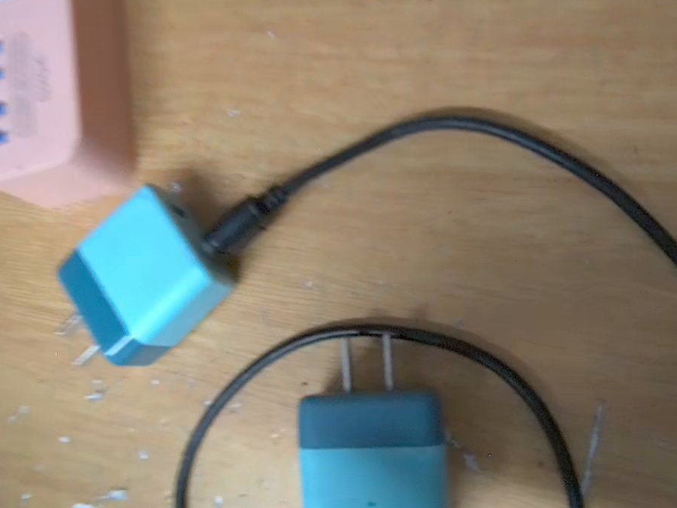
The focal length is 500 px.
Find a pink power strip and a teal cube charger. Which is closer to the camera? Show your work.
Pink power strip: at (42, 65), depth: about 17.0 cm
Teal cube charger: at (373, 438), depth: about 13.4 cm
Depths: 13.4 < 17.0
Answer: teal cube charger
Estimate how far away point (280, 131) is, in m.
0.18
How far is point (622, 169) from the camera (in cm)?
14.7
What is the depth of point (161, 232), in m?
0.16
